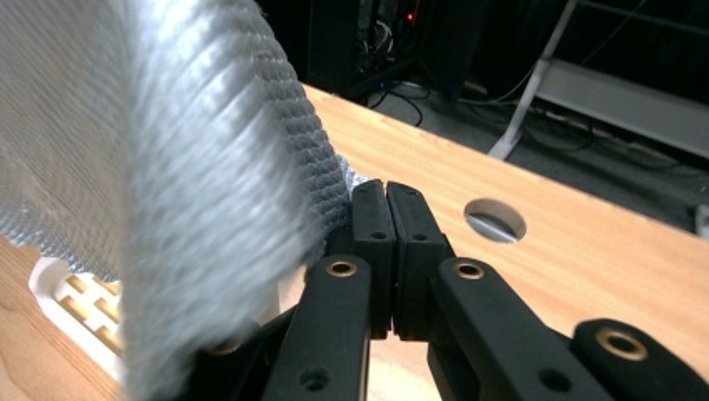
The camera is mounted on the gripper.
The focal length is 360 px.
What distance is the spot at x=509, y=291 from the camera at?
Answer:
0.064 meters
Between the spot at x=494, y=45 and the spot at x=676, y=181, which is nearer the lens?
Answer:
the spot at x=676, y=181
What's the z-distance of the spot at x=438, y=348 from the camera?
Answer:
0.075 meters
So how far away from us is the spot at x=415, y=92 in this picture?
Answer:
1.840 meters
